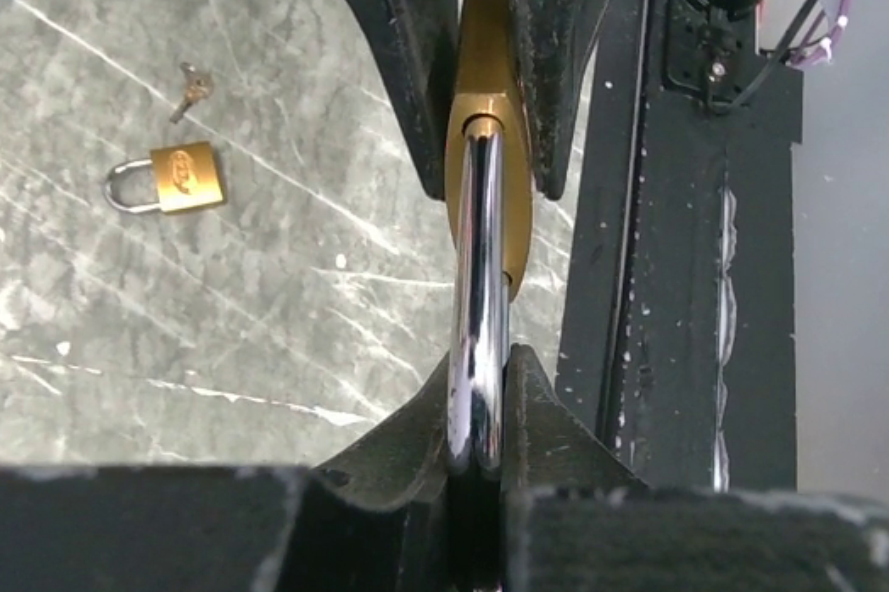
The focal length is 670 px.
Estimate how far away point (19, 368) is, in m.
0.321
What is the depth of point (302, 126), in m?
0.395
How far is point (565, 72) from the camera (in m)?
0.122
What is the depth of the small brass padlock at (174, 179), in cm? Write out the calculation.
Real span ≈ 5.9 cm
Opposite edges: (103, 192), (215, 172)
Span in the image = sqrt((215 - 103)^2 + (192 - 172)^2) = 114 px
Distance from the camera = focal length * real span / span in the image = 670 * 5.9 / 114 = 34.7 cm
